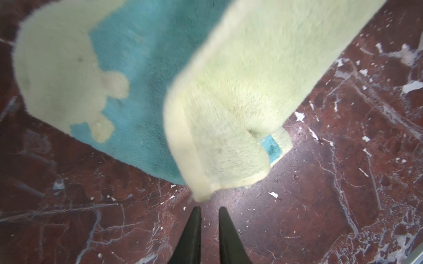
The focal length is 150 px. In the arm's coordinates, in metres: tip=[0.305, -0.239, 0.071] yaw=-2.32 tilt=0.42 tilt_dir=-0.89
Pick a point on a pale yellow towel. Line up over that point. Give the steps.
Pale yellow towel: at (229, 102)
Going straight down, the gripper lands at: (205, 180)
Error right in the image ≈ 0.014 m
Error up in the image ≈ 0.067 m
Image right, in the arm's axes = (cos(yaw), sin(yaw)) = (cos(-2.32), sin(-2.32)) = (-0.681, -0.732)
Image up, in the arm's axes = (-sin(yaw), cos(yaw)) = (0.732, -0.681)
Move = error right × image right + error up × image up = 0.014 × (-0.681, -0.732) + 0.067 × (0.732, -0.681) = (0.040, -0.056) m
Goal = tip + move = (0.305, -0.239) + (0.040, -0.056) = (0.345, -0.295) m
Length of the move = √(0.040² + (-0.056)²) = 0.069 m
Lined up before the move (within 0.02 m)? 0.069 ≥ 0.02, so no
